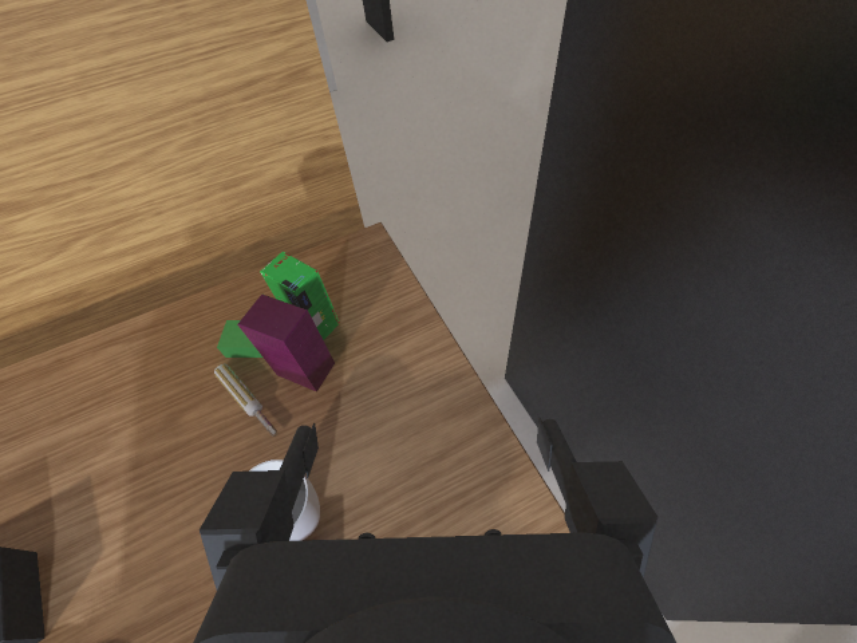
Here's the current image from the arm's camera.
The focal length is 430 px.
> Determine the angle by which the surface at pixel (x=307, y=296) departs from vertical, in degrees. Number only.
0
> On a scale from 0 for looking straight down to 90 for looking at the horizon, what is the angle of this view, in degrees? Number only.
34
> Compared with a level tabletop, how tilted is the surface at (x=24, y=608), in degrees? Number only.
90
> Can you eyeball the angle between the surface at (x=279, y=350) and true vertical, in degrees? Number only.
0
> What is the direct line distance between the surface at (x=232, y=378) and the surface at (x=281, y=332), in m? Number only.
0.13
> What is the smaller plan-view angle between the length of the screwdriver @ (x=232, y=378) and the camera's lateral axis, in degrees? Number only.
45
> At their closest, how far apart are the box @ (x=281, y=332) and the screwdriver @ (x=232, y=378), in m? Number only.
0.03
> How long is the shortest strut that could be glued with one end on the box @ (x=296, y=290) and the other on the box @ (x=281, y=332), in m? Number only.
0.02
